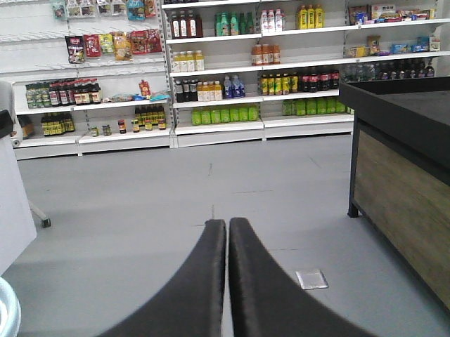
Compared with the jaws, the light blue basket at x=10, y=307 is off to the left.
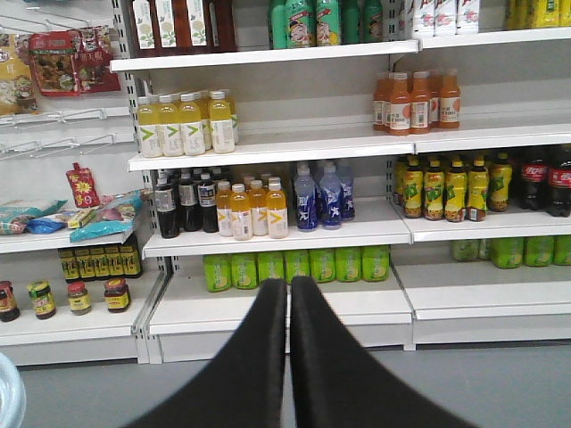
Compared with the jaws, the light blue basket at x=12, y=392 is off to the left.
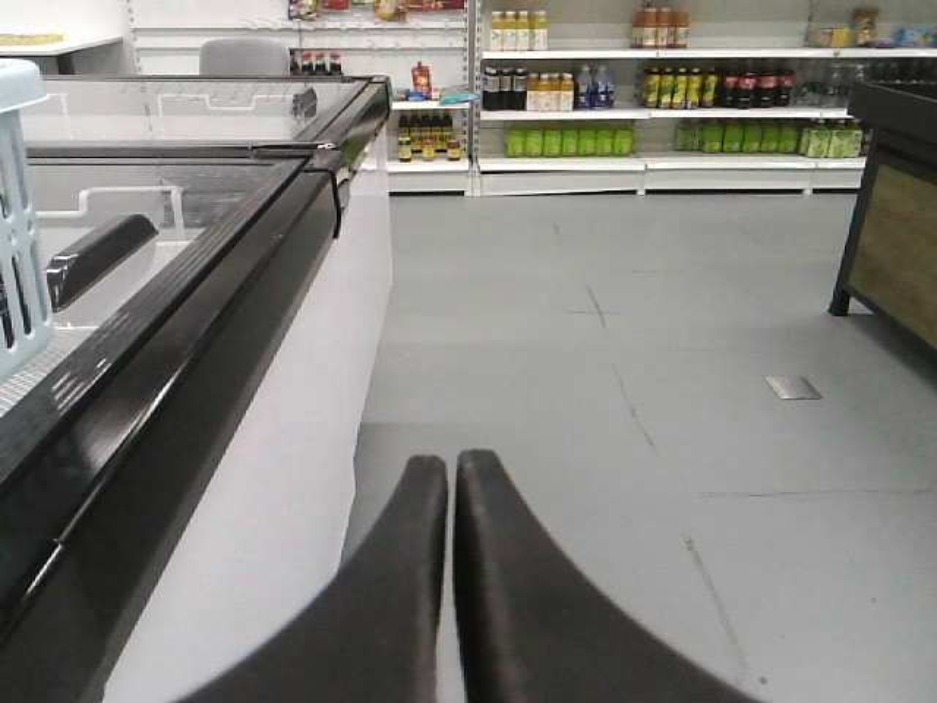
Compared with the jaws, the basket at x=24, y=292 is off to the left.
